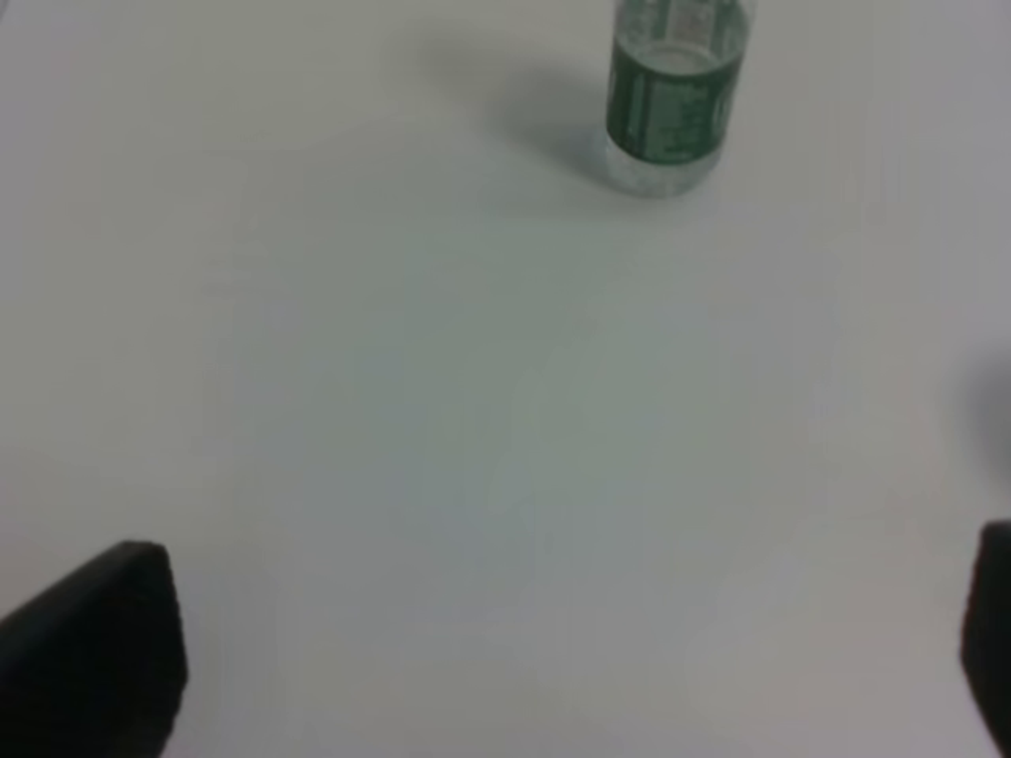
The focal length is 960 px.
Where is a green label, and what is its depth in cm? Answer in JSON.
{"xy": [668, 119], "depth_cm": 35.9}
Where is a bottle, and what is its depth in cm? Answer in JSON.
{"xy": [680, 48], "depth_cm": 34.0}
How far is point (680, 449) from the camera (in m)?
0.348
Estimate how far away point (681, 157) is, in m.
0.376
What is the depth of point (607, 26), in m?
0.460
